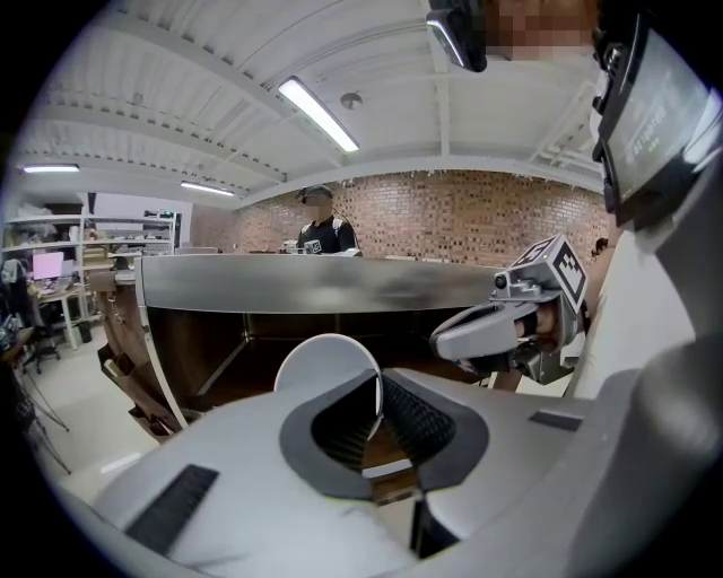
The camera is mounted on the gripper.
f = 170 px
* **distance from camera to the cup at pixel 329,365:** 11.8 cm.
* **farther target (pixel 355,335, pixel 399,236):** Pixel 399,236.
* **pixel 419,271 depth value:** 24.3 cm.
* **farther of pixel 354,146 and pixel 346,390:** Pixel 354,146.
